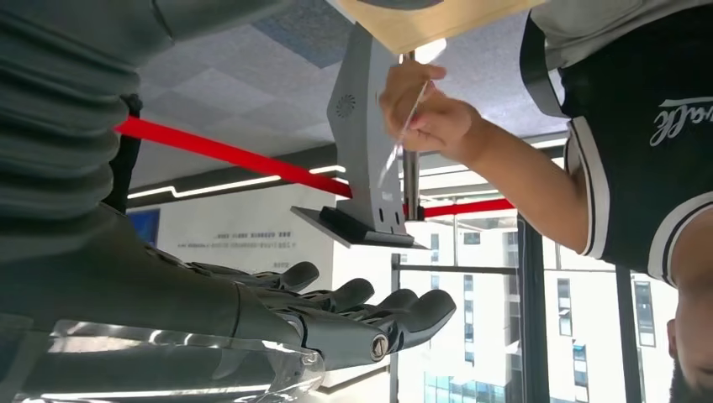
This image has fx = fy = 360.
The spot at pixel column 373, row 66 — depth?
~136 centimeters
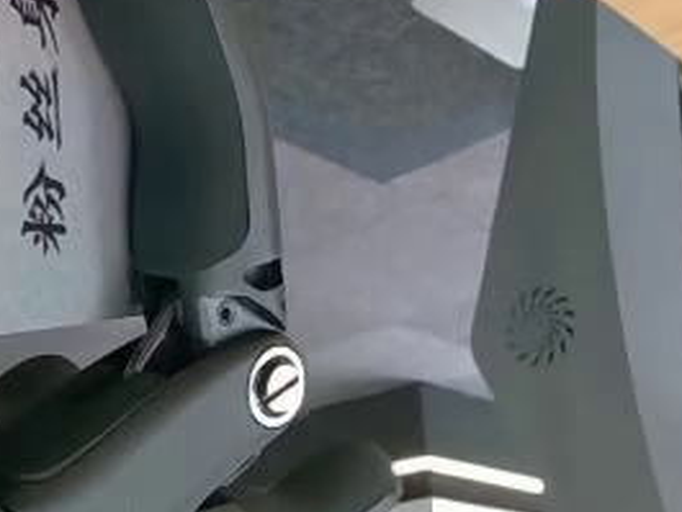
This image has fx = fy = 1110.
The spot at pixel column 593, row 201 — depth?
~132 centimeters
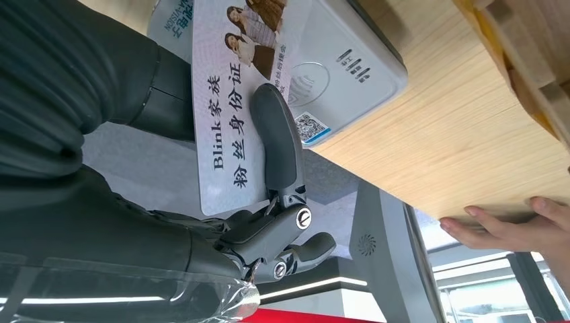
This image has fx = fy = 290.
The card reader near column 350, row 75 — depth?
~15 centimeters
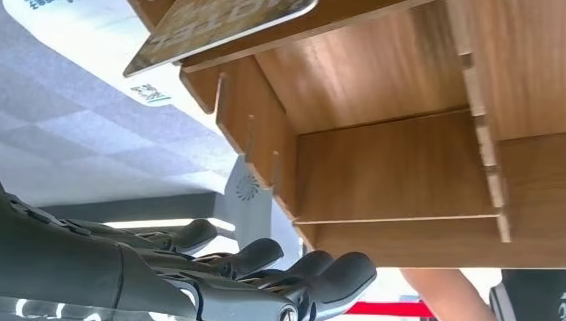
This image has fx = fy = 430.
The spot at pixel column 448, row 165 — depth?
~19 centimeters
